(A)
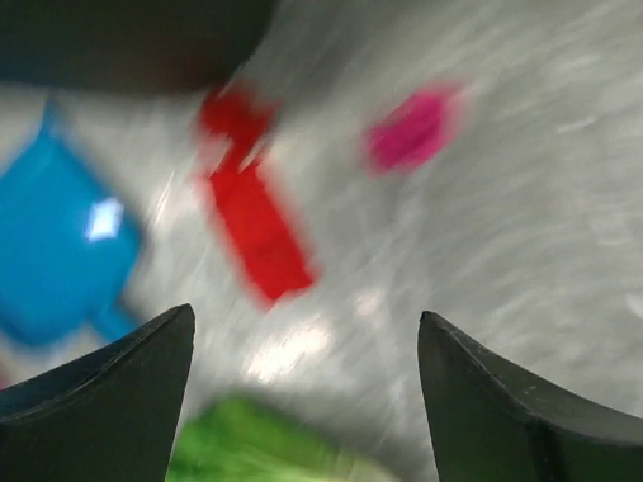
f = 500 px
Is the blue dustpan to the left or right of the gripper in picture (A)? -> Left.
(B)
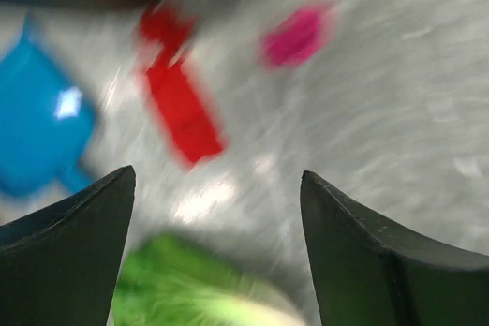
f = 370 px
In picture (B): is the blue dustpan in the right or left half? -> Left.
